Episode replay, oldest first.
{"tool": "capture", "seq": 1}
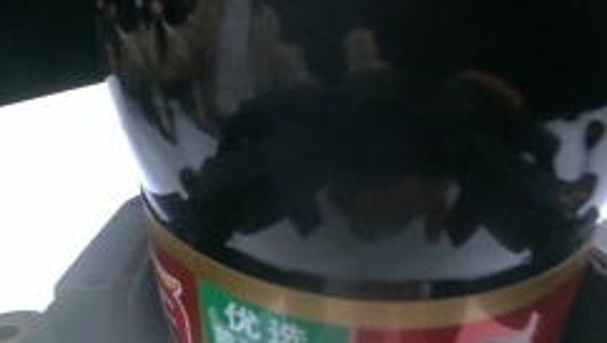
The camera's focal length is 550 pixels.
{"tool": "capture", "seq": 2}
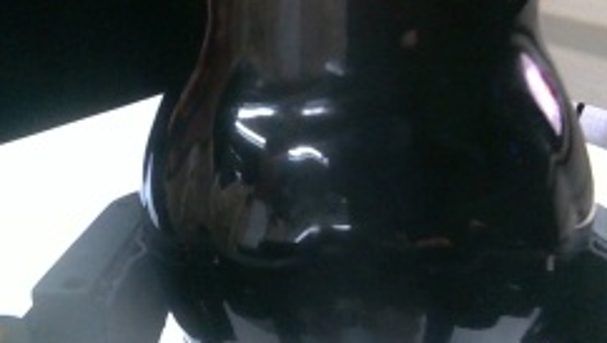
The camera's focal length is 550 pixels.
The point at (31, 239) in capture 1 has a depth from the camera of 276 mm.
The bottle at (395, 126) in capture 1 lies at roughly 37 mm from the camera.
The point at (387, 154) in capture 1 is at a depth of 38 mm.
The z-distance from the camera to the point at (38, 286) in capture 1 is 244 mm.
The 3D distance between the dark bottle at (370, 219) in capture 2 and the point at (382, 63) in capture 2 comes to 13 mm.
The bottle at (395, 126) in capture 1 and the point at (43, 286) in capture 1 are 248 mm apart.
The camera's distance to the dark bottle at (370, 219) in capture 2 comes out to 47 mm.
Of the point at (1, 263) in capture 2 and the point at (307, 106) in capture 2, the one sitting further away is the point at (1, 263) in capture 2.
